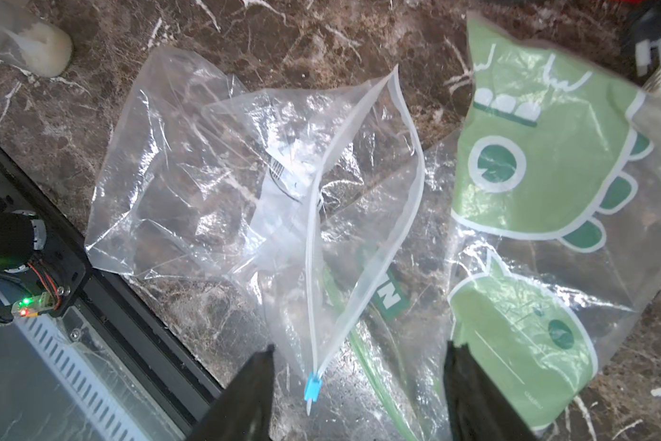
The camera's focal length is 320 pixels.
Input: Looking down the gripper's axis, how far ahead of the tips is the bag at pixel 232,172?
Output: 10.4 inches
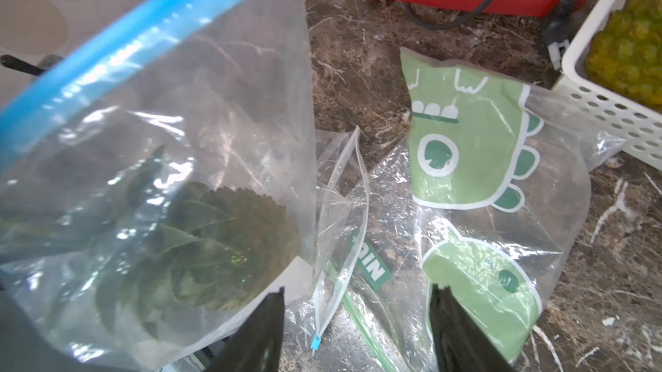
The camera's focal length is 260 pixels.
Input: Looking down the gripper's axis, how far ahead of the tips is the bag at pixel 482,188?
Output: 5.6 inches
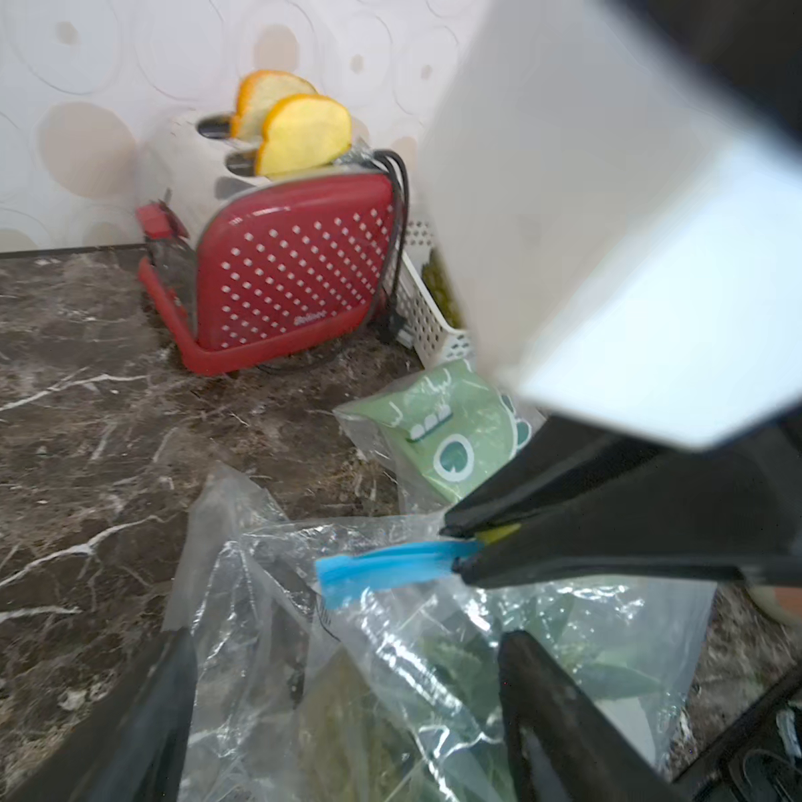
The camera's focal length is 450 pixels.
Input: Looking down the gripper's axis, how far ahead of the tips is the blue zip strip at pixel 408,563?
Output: 1.3 inches
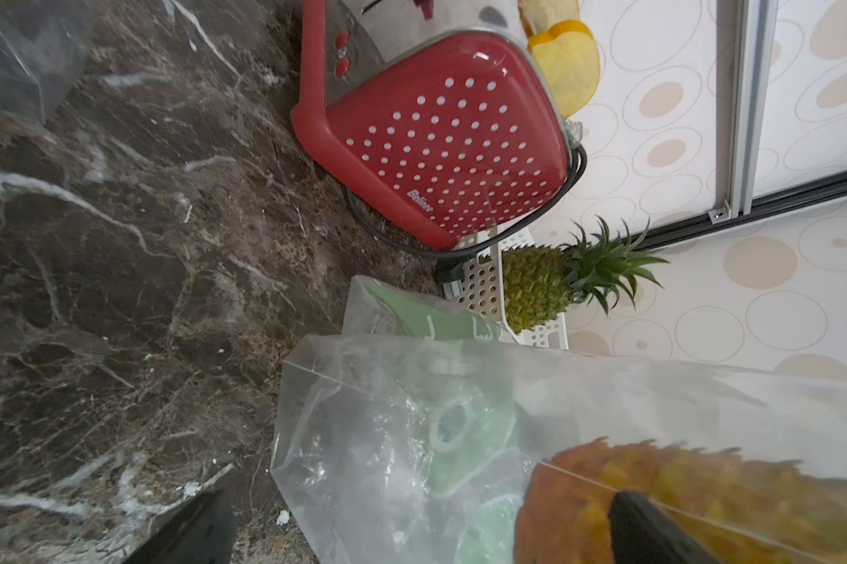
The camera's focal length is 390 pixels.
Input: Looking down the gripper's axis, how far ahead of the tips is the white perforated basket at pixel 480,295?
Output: 14.5 inches
